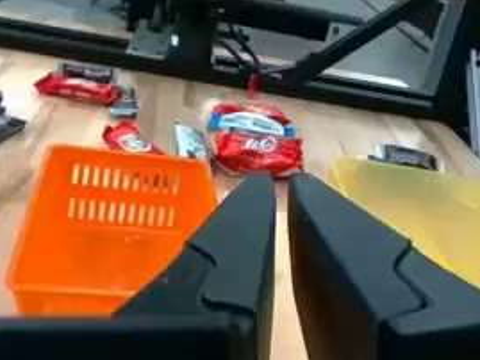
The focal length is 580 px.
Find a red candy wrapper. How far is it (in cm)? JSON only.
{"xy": [56, 84], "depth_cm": 62.3}
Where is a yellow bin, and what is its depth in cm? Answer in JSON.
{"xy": [441, 207], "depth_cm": 46.8}
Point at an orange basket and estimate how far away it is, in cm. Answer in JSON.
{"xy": [120, 207], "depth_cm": 41.4}
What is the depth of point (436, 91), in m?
0.805
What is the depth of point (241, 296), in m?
0.062
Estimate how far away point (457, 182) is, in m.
0.461
